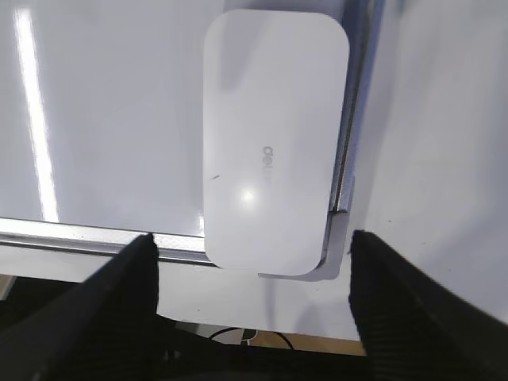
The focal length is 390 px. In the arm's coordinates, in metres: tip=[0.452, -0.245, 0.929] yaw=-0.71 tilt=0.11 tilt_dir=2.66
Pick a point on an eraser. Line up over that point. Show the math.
Eraser: at (272, 135)
Spot straight below the gripper: (265, 165)
Offset right in the picture ≈ 0.003 m
Offset up in the picture ≈ 0.015 m
Picture right, in the arm's axes = (cos(yaw), sin(yaw)) = (cos(-0.71), sin(-0.71)) = (0.758, -0.652)
Picture up, in the arm's axes = (-sin(yaw), cos(yaw)) = (0.652, 0.758)
Move = offset right × picture right + offset up × picture up = 0.003 × (0.758, -0.652) + 0.015 × (0.652, 0.758) = (0.012, 0.009) m
New position = tip + move = (0.452, -0.245) + (0.012, 0.009) = (0.464, -0.236) m
Length of the move = √(0.012² + 0.009²) = 0.015 m
Lined up already (within 0.02 m)? 0.015 < 0.02, so yes
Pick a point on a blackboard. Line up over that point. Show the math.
Blackboard: at (103, 111)
Spot straight below the gripper: (265, 165)
Offset right in the picture ≈ -0.092 m
Offset up in the picture ≈ 0.012 m
Picture right, in the arm's axes = (cos(yaw), sin(yaw)) = (cos(-0.71), sin(-0.71)) = (0.758, -0.652)
Picture up, in the arm's axes = (-sin(yaw), cos(yaw)) = (0.652, 0.758)
Move = offset right × picture right + offset up × picture up = -0.092 × (0.758, -0.652) + 0.012 × (0.652, 0.758) = (-0.062, 0.069) m
New position = tip + move = (0.452, -0.245) + (-0.062, 0.069) = (0.390, -0.176) m
Length of the move = √((-0.062)² + 0.069²) = 0.093 m
Lined up already (within 0.02 m)? 0.093 ≥ 0.02, so no
